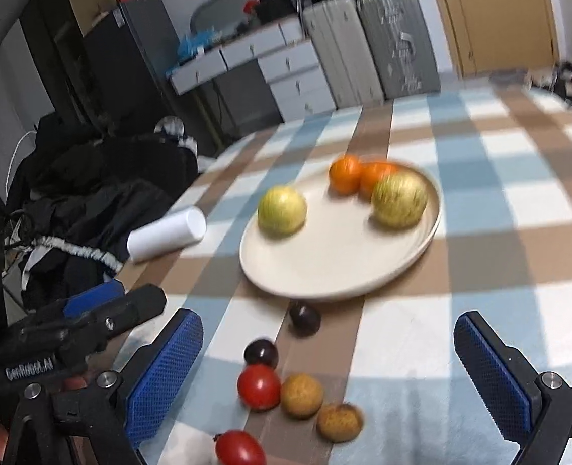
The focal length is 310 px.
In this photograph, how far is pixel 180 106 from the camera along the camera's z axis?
213.2 centimetres

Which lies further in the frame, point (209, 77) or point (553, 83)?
point (209, 77)

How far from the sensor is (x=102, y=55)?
1.828 meters

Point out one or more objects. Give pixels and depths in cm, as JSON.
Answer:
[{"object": "suitcases", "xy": [364, 53], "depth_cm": 163.7}]

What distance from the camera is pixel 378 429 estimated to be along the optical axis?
15.7 centimetres

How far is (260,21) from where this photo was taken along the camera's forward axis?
1748 mm

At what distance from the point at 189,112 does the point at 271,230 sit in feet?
7.311

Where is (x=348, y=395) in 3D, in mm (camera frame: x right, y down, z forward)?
(39, 109, 183)

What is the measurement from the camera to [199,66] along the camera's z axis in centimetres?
187.1

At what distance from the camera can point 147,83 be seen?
1942 mm

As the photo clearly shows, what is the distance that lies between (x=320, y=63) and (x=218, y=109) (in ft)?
3.357

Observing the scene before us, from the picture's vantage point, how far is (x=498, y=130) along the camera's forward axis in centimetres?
34.7

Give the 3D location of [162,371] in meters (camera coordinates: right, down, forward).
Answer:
(-0.039, 0.042, 0.083)

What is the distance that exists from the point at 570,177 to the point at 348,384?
1.037 ft

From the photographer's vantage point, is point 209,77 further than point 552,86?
Yes

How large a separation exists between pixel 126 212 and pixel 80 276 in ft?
0.724

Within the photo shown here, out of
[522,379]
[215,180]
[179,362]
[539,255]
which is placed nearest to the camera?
[522,379]

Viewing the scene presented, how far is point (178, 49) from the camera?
6.961 feet
